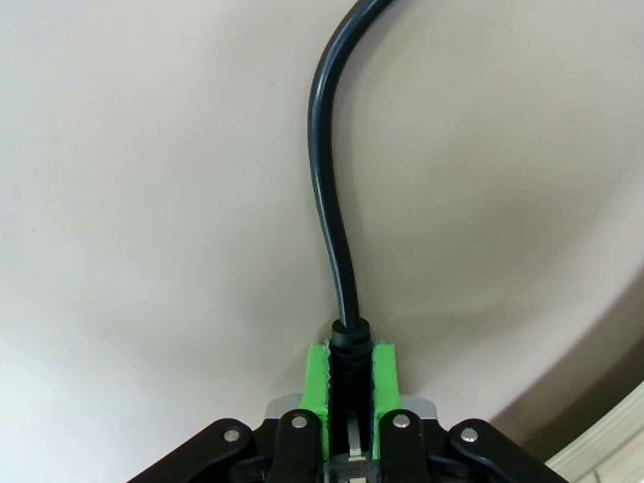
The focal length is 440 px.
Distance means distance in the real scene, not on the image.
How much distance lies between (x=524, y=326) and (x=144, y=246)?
13.7 centimetres

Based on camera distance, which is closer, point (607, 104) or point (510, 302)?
point (607, 104)

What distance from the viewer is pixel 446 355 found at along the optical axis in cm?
15.4

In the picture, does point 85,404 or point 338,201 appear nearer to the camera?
point 338,201

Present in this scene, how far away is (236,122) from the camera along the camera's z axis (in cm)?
12.0

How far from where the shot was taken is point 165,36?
0.357 feet

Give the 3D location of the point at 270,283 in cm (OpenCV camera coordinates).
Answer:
(-1.7, 1.4, 14.4)

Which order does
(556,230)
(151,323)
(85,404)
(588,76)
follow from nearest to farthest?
(588,76) < (556,230) < (151,323) < (85,404)

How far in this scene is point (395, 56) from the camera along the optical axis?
0.356ft

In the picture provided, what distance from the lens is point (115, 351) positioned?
0.165m

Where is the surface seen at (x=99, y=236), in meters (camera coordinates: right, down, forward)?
(-0.077, -0.002, 0.140)

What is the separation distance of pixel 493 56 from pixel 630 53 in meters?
0.046

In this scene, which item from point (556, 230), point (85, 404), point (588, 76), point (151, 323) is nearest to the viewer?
point (588, 76)

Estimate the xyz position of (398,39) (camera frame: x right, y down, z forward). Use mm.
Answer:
(20, -53, 106)

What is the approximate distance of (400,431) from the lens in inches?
3.75

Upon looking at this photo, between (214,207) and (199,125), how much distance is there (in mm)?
26

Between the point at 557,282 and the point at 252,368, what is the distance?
0.117 metres

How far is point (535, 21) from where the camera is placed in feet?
0.327

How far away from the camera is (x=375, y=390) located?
114 millimetres

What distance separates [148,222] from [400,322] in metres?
0.091

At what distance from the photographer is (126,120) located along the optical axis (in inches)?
4.75

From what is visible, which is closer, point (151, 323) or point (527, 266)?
point (527, 266)

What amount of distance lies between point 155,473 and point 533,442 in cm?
17.3
